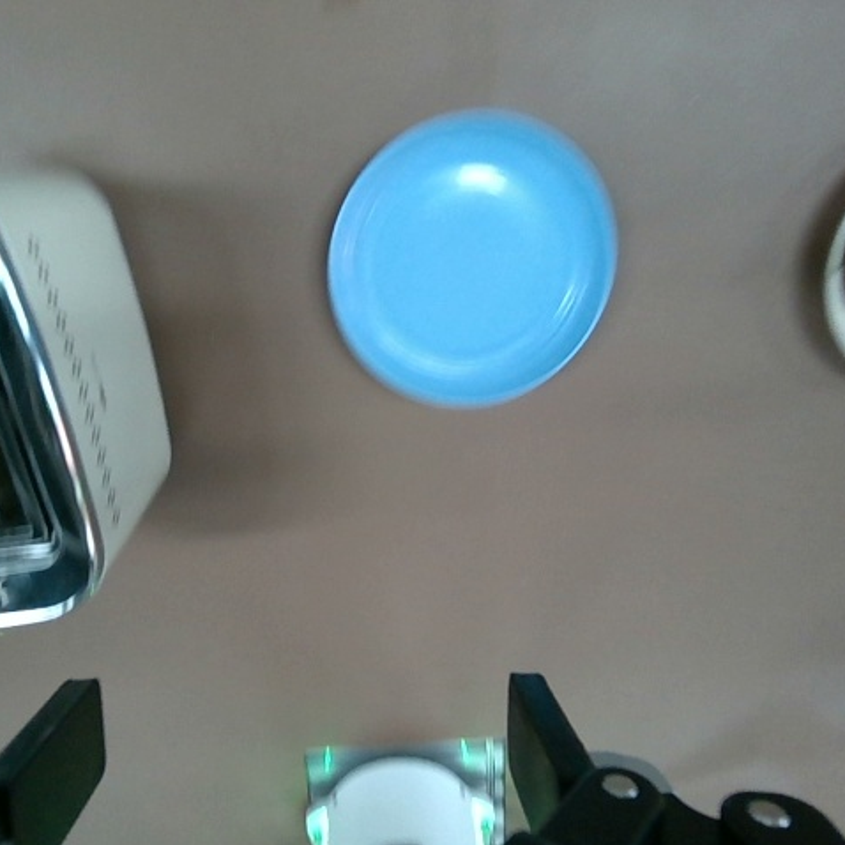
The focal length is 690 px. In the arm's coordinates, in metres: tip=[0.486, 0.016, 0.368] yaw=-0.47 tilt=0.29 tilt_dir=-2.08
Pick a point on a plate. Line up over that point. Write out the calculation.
Plate: at (472, 251)
Spot straight below the gripper: (343, 333)
Gap right in the picture ≈ 0.093 m
Gap up in the picture ≈ 0.054 m
Picture right, in the arm's axes = (cos(yaw), sin(yaw)) = (cos(-0.47), sin(-0.47)) = (0.892, -0.453)
Picture up, in the arm's axes = (-sin(yaw), cos(yaw)) = (0.453, 0.892)
Move = gap right × picture right + gap up × picture up = 0.093 × (0.892, -0.453) + 0.054 × (0.453, 0.892) = (0.107, 0.006) m
New position = tip + move = (0.486, 0.016) + (0.107, 0.006) = (0.593, 0.022) m
Distance to move = √(0.107² + 0.006²) = 0.107 m
Lined up to begin with (within 0.02 m)? 0.107 ≥ 0.02, so no
